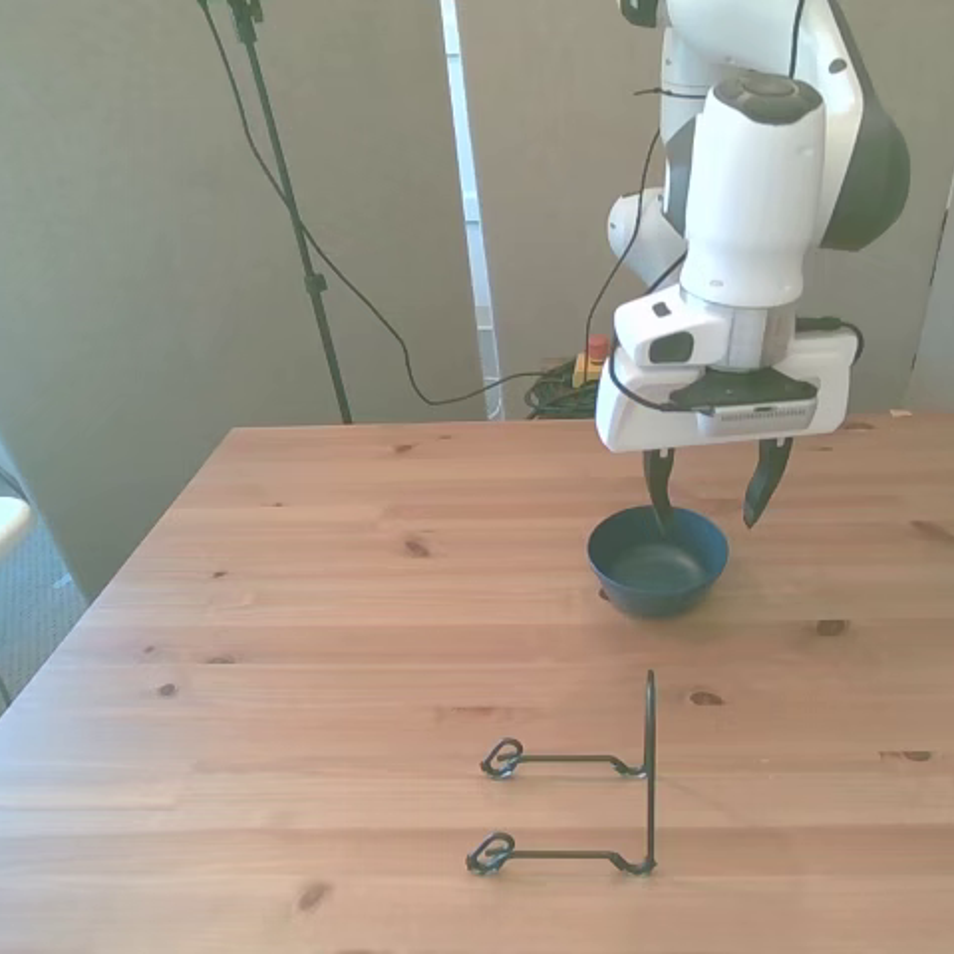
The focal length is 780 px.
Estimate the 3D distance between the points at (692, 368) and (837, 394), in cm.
13.1
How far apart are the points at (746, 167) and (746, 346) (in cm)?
11.8
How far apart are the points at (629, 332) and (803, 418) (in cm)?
16.5
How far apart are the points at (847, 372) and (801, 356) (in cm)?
4.4
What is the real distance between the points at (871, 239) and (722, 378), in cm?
15.8
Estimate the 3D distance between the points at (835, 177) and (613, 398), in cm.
22.3
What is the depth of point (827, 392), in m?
0.609
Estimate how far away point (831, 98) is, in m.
0.612
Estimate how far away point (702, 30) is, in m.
0.682
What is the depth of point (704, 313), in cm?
54.0
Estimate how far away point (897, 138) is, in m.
0.561
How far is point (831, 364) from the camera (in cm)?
59.4
